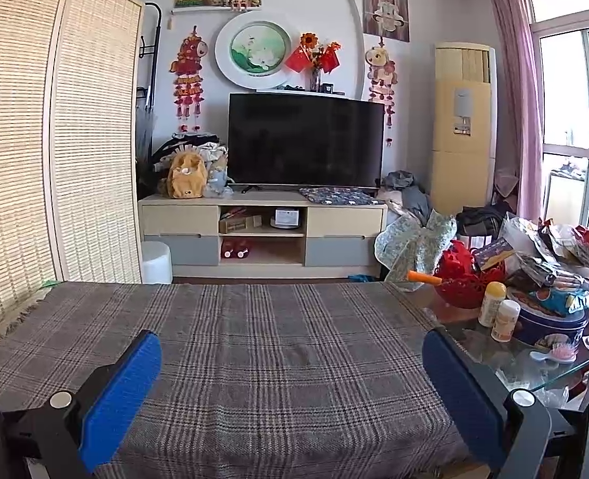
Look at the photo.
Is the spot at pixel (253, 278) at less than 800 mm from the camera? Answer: No
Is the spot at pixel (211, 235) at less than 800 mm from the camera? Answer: No
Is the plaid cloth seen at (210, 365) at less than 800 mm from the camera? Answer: Yes
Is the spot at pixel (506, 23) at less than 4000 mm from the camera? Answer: Yes
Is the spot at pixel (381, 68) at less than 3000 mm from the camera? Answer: Yes
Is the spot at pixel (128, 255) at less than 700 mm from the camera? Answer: No
